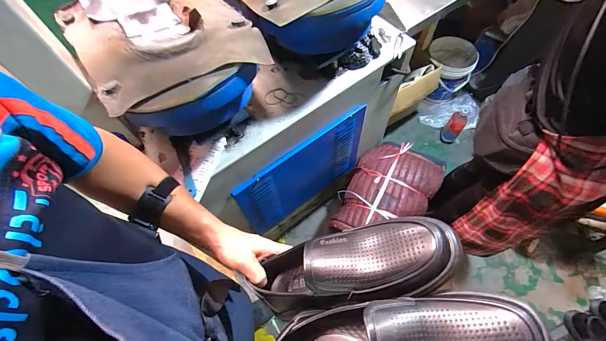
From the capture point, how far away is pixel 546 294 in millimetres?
1307

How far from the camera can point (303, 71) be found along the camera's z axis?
0.821 m

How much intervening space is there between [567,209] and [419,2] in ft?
2.809

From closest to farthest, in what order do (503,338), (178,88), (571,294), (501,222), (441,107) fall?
1. (503,338)
2. (178,88)
3. (501,222)
4. (571,294)
5. (441,107)

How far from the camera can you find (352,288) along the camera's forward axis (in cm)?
33.3

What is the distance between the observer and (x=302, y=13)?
571mm

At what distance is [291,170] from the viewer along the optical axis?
2.863 ft

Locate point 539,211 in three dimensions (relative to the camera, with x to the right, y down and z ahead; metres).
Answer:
(0.521, 0.090, 0.643)

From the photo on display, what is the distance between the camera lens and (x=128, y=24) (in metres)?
0.588

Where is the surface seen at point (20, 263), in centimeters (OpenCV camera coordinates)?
(-17.2, 5.7, 17.8)

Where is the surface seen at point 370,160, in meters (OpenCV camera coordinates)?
(0.274, -0.040, 1.180)

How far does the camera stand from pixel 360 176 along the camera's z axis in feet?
3.802

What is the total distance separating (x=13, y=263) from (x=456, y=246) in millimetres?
373

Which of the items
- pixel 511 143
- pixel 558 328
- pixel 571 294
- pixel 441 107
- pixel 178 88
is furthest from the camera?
pixel 441 107

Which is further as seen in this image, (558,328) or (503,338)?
(558,328)

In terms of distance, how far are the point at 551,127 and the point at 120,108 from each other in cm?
75.8

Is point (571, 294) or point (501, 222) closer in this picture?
point (501, 222)

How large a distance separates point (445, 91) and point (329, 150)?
3.655 feet

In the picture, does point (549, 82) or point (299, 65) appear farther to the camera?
point (299, 65)

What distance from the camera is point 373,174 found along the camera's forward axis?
1146mm

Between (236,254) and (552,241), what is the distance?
5.126ft

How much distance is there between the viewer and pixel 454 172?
112.8 centimetres

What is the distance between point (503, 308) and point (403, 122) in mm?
1542
